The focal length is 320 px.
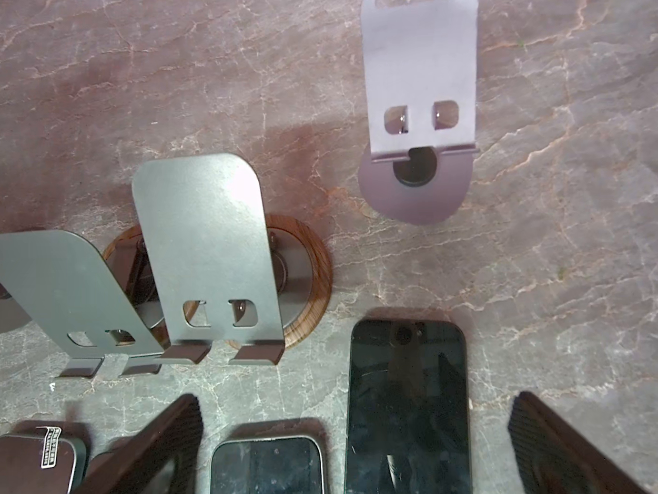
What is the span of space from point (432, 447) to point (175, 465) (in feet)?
0.49

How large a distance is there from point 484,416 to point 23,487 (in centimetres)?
29.8

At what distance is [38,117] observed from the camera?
13.15 inches

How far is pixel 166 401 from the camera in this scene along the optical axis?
0.23 meters

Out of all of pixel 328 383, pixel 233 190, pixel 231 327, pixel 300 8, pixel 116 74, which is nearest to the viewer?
pixel 233 190

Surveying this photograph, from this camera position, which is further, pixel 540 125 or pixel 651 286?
pixel 540 125

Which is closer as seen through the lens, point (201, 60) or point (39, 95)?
point (201, 60)

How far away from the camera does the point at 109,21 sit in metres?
0.35

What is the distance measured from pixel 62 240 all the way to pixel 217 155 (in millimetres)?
94

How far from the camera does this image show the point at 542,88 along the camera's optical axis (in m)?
0.23

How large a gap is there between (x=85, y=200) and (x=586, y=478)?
1.178ft

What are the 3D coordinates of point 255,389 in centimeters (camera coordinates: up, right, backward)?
(-8.9, -4.8, -22.4)

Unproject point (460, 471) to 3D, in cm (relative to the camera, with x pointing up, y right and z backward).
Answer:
(-11.8, 7.5, -18.3)

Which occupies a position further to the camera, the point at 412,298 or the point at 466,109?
the point at 412,298

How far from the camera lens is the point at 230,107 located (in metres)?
0.29

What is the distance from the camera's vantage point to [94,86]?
33.0cm

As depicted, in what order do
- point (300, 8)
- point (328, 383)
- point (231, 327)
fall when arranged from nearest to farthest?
point (231, 327) → point (328, 383) → point (300, 8)

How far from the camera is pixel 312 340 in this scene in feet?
0.74

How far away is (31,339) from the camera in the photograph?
0.883 feet

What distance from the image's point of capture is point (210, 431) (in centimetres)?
22.3

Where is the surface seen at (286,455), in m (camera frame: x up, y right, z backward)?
(-0.115, -0.024, -0.200)

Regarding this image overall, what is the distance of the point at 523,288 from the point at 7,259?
297 millimetres

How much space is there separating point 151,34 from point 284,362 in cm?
33.4
